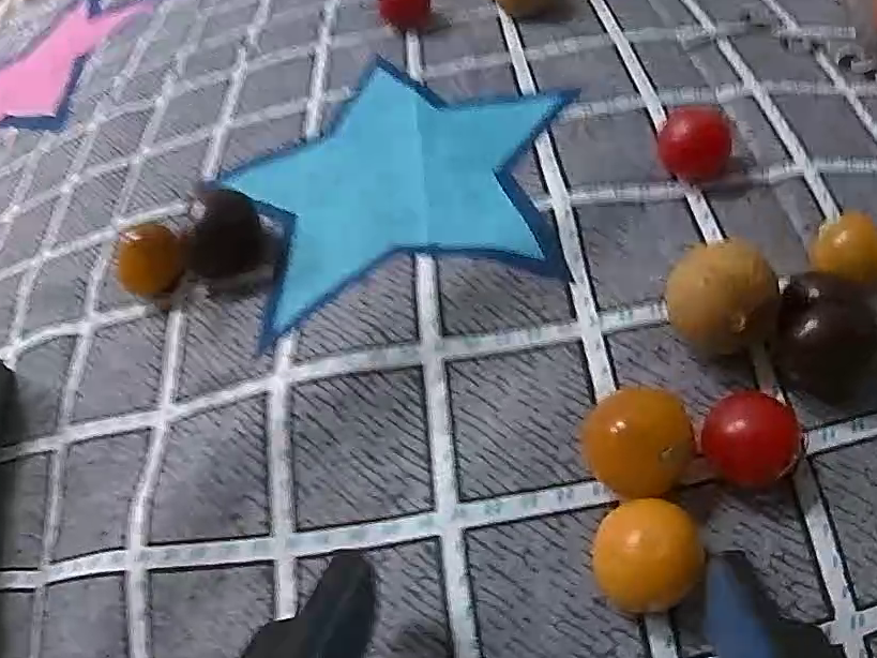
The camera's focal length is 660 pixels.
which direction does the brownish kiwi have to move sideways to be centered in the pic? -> left
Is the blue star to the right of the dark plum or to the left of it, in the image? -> left
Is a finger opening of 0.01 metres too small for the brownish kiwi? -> Yep
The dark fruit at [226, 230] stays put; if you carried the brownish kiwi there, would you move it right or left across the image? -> left
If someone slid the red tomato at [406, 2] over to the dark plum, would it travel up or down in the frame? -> down
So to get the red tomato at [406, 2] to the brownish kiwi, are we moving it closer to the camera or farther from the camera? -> closer
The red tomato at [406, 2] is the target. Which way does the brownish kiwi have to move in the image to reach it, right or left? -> left
